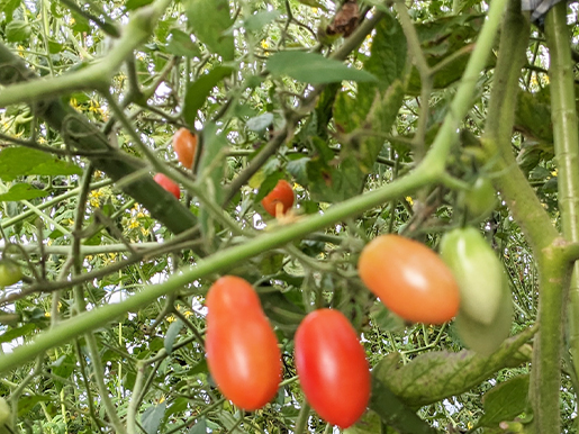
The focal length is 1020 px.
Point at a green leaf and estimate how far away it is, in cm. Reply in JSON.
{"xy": [314, 69], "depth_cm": 38.6}
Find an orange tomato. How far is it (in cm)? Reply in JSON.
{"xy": [409, 279], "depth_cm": 34.5}
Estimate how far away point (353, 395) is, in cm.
38.2
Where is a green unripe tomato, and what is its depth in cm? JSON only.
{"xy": [475, 273], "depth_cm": 36.7}
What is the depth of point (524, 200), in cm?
52.2
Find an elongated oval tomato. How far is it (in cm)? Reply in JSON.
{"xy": [241, 344], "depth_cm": 36.8}
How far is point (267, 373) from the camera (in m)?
0.367
